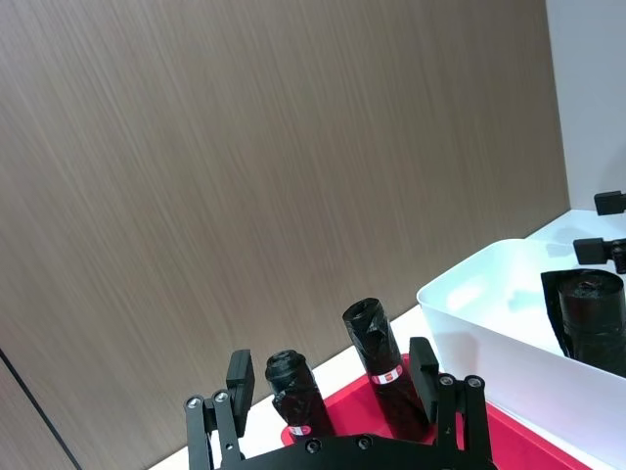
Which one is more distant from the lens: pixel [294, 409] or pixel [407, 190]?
pixel [407, 190]
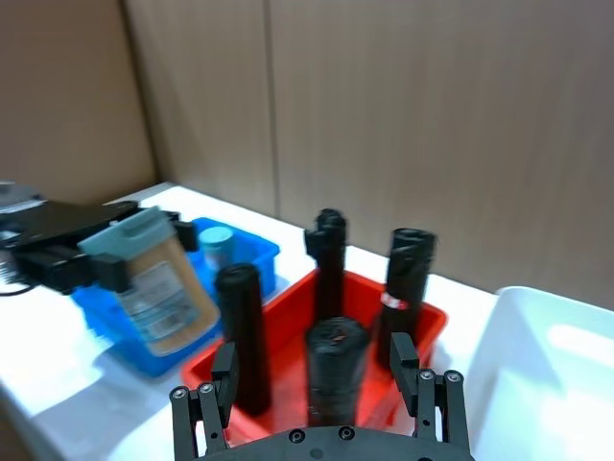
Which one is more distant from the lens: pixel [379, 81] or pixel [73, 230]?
pixel [379, 81]
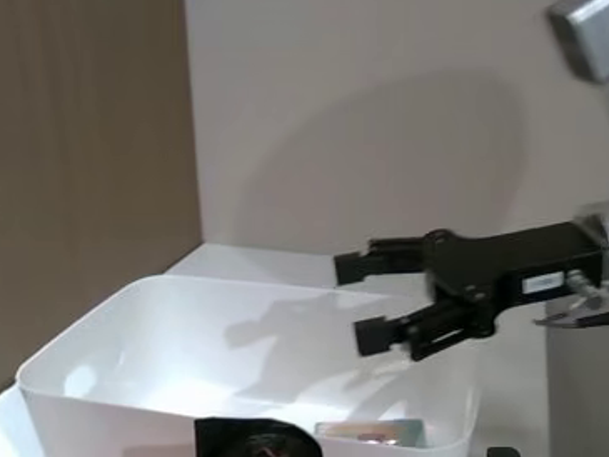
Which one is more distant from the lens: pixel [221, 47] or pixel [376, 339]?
pixel [221, 47]
